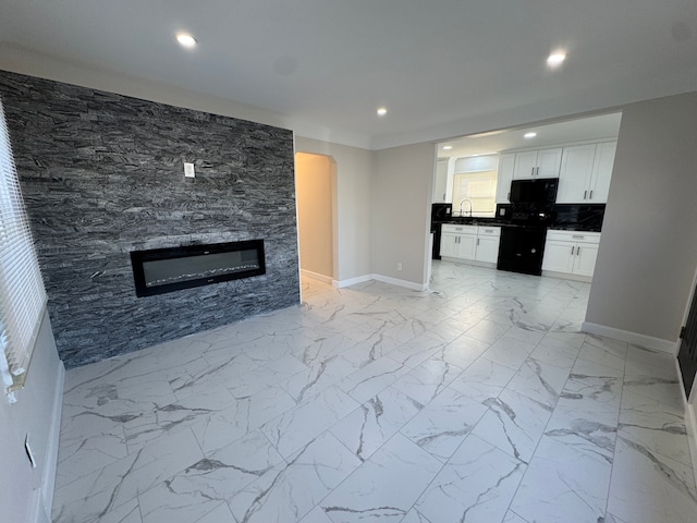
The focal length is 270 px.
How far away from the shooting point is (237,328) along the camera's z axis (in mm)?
3127

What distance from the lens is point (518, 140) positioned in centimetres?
461

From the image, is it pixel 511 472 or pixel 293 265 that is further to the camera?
pixel 293 265

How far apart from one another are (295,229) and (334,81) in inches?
71.3

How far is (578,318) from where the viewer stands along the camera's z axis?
10.9 feet

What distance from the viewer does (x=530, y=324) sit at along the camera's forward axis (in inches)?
125

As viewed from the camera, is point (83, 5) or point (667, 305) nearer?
point (83, 5)

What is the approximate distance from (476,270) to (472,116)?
330 centimetres

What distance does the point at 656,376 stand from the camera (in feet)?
7.23

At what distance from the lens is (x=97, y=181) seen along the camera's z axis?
7.51 feet

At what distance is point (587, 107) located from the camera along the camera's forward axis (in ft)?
8.68

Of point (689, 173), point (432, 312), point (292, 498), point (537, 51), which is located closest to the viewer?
point (292, 498)

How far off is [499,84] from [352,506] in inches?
129

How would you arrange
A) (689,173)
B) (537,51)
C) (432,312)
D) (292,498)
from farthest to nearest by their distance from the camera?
(432,312) > (689,173) > (537,51) > (292,498)

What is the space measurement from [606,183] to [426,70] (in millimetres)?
4473

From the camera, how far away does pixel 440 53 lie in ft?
6.47

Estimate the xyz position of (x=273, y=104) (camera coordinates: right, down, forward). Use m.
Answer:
(-0.81, -1.72, 2.98)

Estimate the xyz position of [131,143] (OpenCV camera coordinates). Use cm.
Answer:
(-191, -104, 240)

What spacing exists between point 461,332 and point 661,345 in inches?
69.7

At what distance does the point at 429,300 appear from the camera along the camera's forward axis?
13.2 feet

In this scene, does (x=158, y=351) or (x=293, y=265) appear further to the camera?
(x=293, y=265)

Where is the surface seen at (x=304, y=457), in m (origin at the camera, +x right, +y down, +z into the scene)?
(-0.25, 1.09, 1.53)

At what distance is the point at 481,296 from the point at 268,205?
334cm
